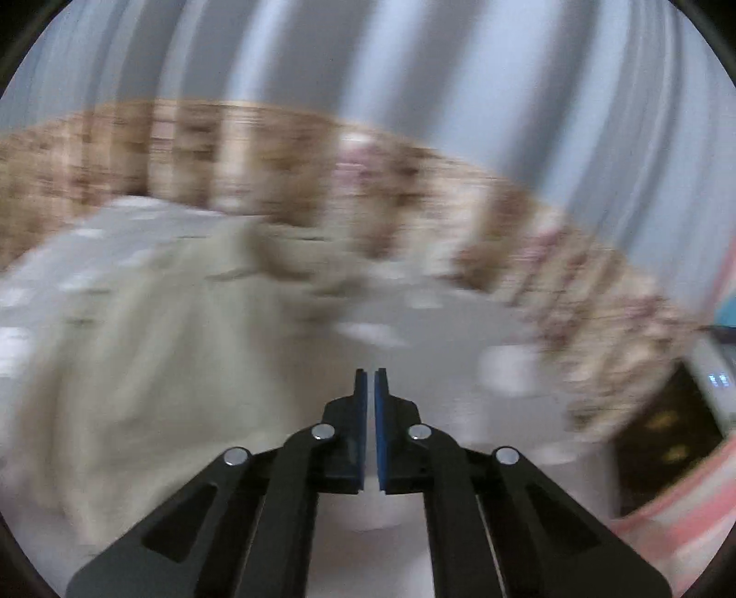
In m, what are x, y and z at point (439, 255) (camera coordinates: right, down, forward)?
(0.153, -0.100, 0.612)

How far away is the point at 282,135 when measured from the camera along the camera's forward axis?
50.0 centimetres

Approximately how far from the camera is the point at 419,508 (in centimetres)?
19.2

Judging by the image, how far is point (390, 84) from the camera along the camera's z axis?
43.8 cm

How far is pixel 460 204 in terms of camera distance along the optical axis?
54.6 cm

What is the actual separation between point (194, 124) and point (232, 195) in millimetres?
214

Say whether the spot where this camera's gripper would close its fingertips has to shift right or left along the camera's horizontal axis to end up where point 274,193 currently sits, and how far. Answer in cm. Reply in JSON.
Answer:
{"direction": "left", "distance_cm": 21.7}

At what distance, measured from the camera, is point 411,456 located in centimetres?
7.1

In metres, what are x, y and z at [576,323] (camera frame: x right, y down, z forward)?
(0.559, 0.061, 0.623)

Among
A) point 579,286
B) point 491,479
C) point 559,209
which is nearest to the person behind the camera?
point 491,479

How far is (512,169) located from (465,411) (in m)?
0.458

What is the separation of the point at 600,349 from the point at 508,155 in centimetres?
55.6

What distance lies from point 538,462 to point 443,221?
499mm

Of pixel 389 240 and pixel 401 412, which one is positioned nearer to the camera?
pixel 401 412

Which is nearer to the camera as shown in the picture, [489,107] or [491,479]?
[491,479]

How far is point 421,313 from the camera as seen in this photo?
408 millimetres

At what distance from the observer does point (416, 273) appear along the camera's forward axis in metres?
0.497

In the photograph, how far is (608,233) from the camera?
0.472m

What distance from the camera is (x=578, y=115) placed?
0.385 m

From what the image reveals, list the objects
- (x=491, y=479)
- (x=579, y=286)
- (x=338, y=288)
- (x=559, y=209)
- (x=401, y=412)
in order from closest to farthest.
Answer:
1. (x=491, y=479)
2. (x=401, y=412)
3. (x=338, y=288)
4. (x=559, y=209)
5. (x=579, y=286)

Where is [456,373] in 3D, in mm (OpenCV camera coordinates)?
(106, 89, 330)

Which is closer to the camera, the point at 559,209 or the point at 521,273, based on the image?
the point at 559,209

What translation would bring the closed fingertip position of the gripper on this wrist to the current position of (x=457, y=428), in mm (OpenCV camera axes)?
(91, 98, 139)

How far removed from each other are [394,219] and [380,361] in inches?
16.75

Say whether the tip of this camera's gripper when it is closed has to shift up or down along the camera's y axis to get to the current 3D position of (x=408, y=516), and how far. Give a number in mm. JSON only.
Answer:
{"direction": "down", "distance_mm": 143}

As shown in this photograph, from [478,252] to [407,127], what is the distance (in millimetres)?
308

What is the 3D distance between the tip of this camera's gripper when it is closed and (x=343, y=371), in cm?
16.4
